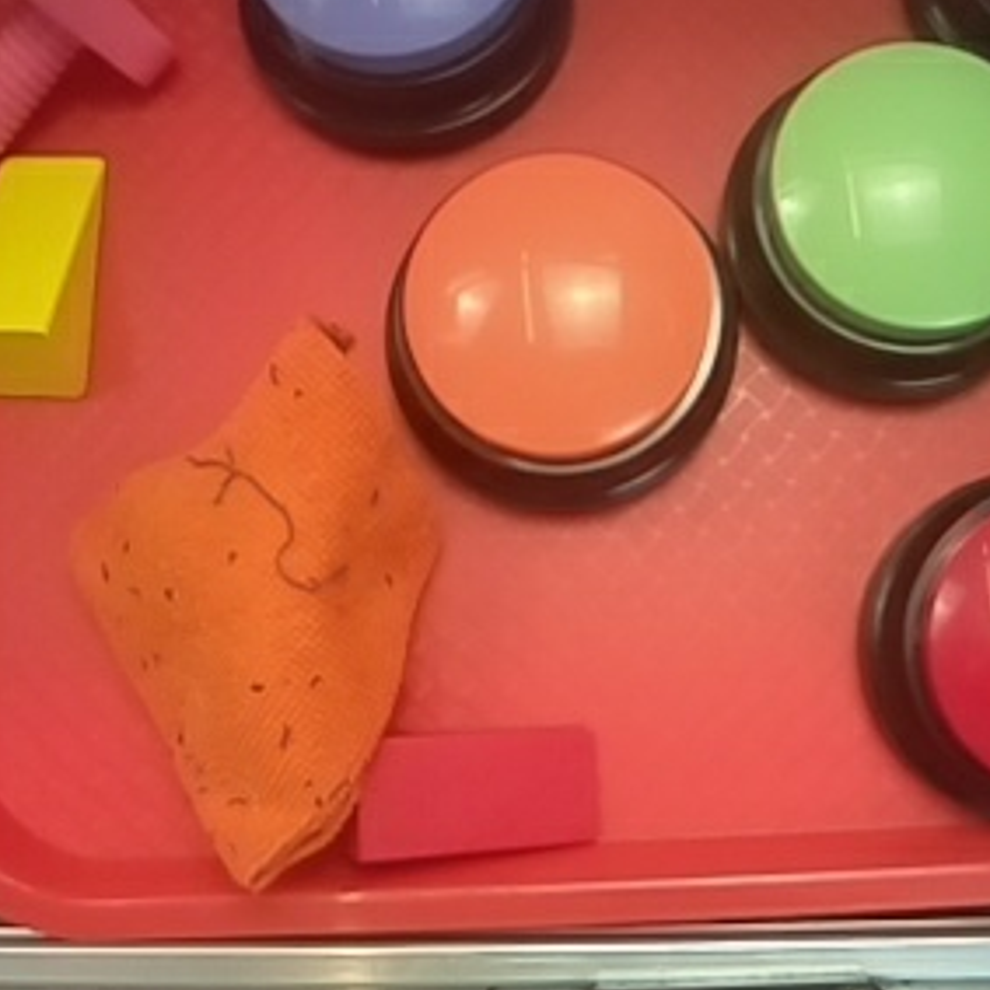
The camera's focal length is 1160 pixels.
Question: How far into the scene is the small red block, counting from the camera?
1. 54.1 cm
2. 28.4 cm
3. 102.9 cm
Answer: 2. 28.4 cm

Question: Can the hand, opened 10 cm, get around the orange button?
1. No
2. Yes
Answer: 2. Yes

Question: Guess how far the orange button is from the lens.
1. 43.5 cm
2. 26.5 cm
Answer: 2. 26.5 cm

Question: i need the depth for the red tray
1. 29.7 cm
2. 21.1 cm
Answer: 1. 29.7 cm

